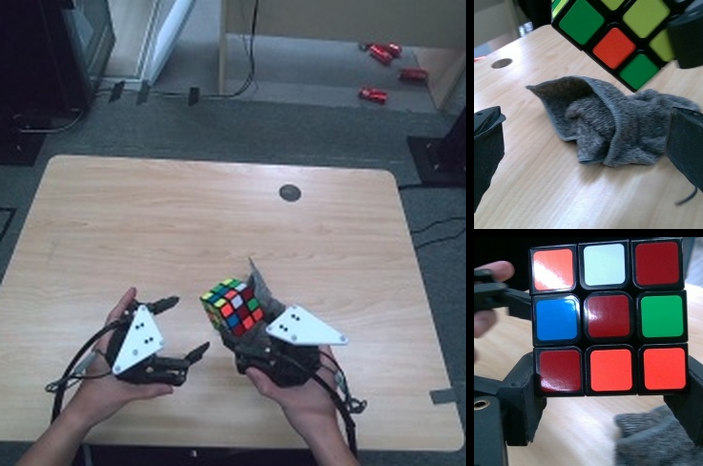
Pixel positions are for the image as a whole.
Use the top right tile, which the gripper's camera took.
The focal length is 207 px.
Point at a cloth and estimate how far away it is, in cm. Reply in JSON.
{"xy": [614, 125], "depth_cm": 20.5}
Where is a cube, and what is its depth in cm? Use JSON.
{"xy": [614, 45], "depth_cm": 9.7}
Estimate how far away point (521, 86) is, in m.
0.375
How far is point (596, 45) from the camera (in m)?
0.097
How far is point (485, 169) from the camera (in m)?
0.083
